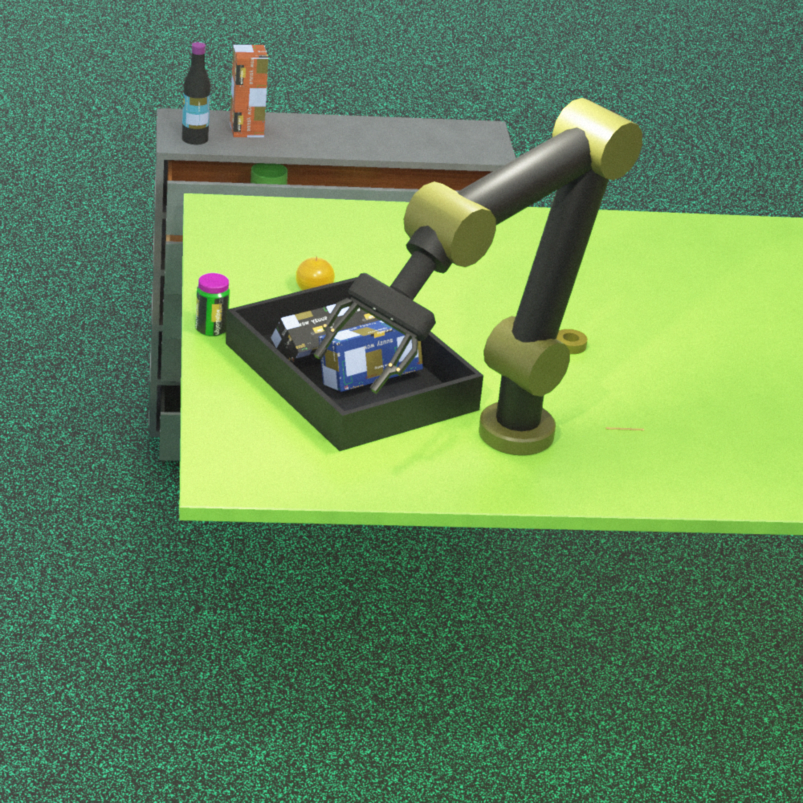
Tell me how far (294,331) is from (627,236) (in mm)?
921

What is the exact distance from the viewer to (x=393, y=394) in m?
4.050

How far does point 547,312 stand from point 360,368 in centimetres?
39.4

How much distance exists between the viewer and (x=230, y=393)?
157.96 inches

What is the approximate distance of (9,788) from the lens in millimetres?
4335

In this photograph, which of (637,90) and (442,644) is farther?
(637,90)

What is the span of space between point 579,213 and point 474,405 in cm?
45.3

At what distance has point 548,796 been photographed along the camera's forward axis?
4.448 meters

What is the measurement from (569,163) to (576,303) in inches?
29.62

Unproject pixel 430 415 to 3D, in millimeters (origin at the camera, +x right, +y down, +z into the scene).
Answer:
(51, 25, 3968)

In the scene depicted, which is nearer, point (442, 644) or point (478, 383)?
point (478, 383)

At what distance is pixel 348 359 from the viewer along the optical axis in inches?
157.60

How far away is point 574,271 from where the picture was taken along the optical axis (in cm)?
380.0

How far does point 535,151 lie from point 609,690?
1497 millimetres

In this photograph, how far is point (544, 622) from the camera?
4.920 meters

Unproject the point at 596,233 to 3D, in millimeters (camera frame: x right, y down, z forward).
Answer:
(406, -351, 4653)

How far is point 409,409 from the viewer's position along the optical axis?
3.931m

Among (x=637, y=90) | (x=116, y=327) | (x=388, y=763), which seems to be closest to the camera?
(x=388, y=763)

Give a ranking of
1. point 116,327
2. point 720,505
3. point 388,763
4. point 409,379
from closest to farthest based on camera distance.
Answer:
point 720,505, point 409,379, point 388,763, point 116,327

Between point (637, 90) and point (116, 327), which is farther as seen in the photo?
point (637, 90)

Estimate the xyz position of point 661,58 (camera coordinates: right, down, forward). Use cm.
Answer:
(88.7, -117.2, 761.3)

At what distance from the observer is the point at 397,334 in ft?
13.289

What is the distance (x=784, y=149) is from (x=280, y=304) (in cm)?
330.7
